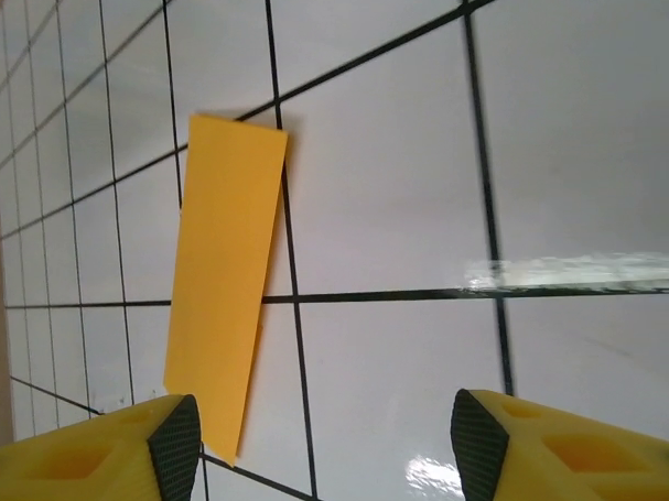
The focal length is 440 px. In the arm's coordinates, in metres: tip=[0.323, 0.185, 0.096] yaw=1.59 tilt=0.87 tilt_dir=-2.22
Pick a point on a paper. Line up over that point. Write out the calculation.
Paper: at (225, 289)
Where the gripper would land: (484, 353)
Error right in the image ~ -0.151 m
Error up in the image ~ 0.020 m
Image right, in the arm's axes = (cos(yaw), sin(yaw)) = (cos(1.59), sin(1.59)) = (-0.019, 1.000)
Image up, in the arm's axes = (-sin(yaw), cos(yaw)) = (-1.000, -0.019)
Move = error right * image right + error up * image up = -0.151 * (-0.019, 1.000) + 0.020 * (-1.000, -0.019) = (-0.017, -0.151) m
New position = tip + move = (0.323, 0.185) + (-0.017, -0.151) = (0.306, 0.034) m
Distance to move = sqrt((-0.017)**2 + (-0.151)**2) = 0.152 m
Lined up before moving (within 0.02 m)? 0.152 >= 0.02, so no
